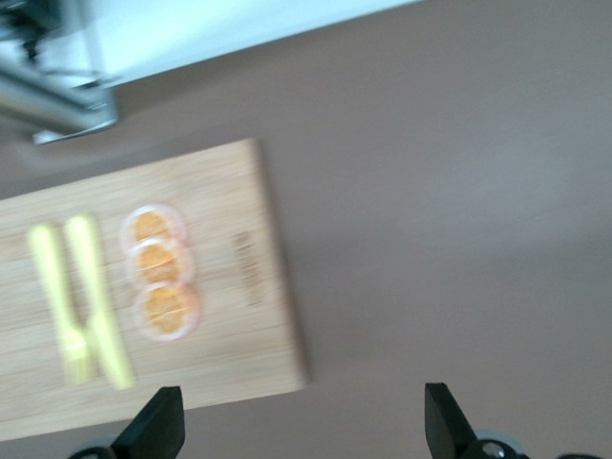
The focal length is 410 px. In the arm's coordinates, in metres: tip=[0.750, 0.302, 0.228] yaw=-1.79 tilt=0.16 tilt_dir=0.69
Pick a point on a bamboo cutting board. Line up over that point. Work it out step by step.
Bamboo cutting board: pixel (255, 304)
Where the gripper would land: (349, 300)
Offset right in the picture ~ -0.087 m
Offset up in the picture ~ -0.003 m
Picture right, in the arm's axes = (cos(yaw), sin(yaw)) = (cos(-1.79), sin(-1.79)) = (-0.217, -0.976)
Picture up, in the arm's axes = (-sin(yaw), cos(yaw)) = (0.976, -0.217)
Move = offset right * picture right + offset up * picture up = -0.087 * (-0.217, -0.976) + (-0.003) * (0.976, -0.217) = (0.016, 0.086) m
New position = tip + move = (0.750, 0.302) + (0.016, 0.086) = (0.766, 0.388) m
Distance to move = sqrt(0.016**2 + 0.086**2) = 0.087 m
Lined up before the move (within 0.02 m)? 0.087 >= 0.02, so no
